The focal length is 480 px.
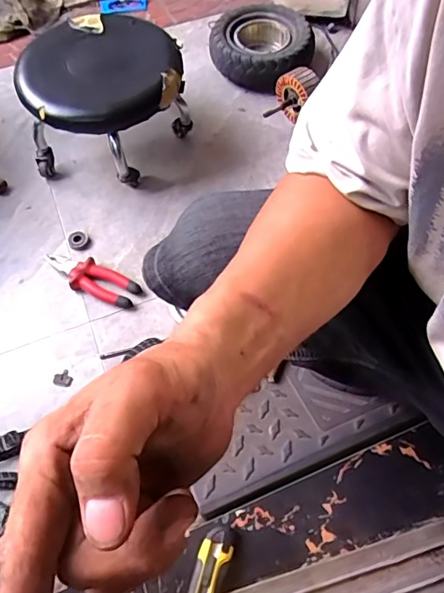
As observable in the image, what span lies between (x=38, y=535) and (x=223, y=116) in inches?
41.31

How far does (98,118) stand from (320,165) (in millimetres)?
616

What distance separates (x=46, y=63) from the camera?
3.014ft

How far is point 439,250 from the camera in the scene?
35.8 cm

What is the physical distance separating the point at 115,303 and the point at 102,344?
0.076 m

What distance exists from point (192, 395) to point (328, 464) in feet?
1.682

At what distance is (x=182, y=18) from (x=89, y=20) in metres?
0.456

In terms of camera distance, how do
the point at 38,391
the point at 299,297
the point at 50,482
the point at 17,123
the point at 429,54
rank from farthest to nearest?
the point at 17,123 > the point at 38,391 > the point at 299,297 > the point at 429,54 > the point at 50,482

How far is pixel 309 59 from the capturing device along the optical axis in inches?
44.79

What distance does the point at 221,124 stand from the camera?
3.610 ft

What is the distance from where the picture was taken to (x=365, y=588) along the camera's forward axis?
1.976 ft

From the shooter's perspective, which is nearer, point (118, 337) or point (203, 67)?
point (118, 337)

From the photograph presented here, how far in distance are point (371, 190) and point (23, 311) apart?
0.718 meters

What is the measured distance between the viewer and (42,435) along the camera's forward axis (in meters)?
0.227

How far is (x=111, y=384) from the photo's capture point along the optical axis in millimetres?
207

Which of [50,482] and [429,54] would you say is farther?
[429,54]

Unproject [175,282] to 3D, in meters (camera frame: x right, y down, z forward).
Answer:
(-0.045, -0.014, 0.464)

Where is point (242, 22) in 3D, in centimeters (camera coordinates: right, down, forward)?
(5.1, -68.8, 117.9)

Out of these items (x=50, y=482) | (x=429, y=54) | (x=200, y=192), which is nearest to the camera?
(x=50, y=482)

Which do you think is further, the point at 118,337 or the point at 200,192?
the point at 200,192

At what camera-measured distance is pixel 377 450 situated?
26.95 inches

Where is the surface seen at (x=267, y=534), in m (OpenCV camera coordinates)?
(0.059, 0.306, 0.635)

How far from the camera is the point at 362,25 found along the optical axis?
1.156 ft
